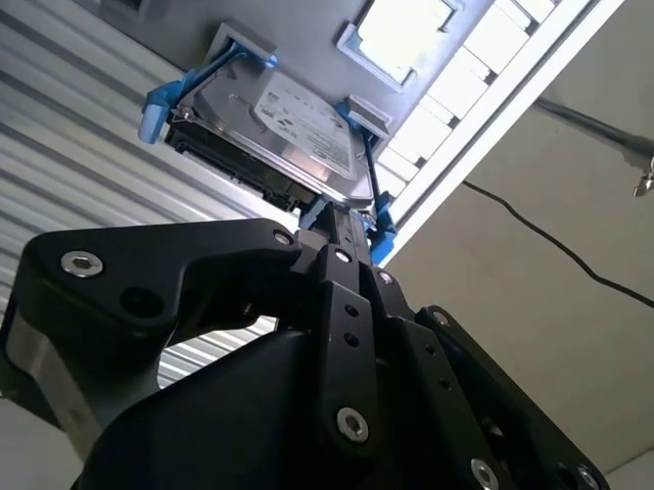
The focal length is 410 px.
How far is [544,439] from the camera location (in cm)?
8.5

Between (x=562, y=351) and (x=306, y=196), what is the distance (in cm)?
180.6

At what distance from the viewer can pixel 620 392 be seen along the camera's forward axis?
1744mm

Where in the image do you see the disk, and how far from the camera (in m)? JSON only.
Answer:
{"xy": [291, 123], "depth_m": 0.208}

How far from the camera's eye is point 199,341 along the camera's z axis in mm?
445

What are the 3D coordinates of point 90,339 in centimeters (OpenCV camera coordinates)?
(-3.9, 1.6, 6.7)

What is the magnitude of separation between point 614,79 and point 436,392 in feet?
4.334

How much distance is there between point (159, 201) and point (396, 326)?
0.305 metres

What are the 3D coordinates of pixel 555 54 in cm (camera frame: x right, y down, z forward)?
(16.5, -13.6, 28.7)

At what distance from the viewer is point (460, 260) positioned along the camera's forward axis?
1375 mm

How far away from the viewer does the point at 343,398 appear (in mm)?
69

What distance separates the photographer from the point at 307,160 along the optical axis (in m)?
0.185

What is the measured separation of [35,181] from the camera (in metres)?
0.341

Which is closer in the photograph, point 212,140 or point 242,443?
point 242,443

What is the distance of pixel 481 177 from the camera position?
3.967ft

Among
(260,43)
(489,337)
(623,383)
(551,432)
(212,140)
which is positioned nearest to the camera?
(551,432)

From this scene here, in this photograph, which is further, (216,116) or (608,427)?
(608,427)

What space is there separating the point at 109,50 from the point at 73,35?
0.083ft
